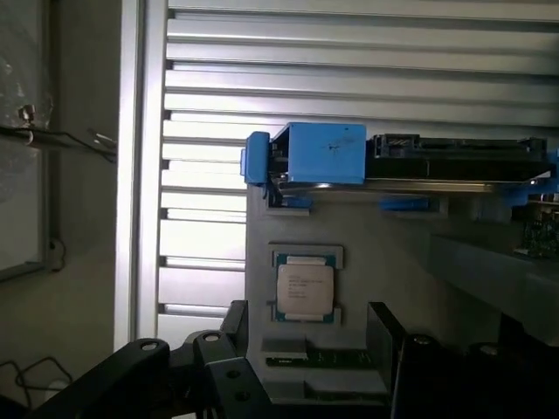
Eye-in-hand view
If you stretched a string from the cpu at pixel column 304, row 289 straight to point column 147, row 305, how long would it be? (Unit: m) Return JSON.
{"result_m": 0.132}
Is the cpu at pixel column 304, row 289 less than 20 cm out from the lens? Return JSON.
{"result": false}
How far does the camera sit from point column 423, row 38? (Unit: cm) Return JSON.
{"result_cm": 26.5}
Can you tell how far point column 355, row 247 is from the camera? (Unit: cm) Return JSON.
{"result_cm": 26.8}
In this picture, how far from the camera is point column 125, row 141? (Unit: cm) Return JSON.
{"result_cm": 27.7}
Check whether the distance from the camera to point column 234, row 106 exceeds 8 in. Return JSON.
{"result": true}
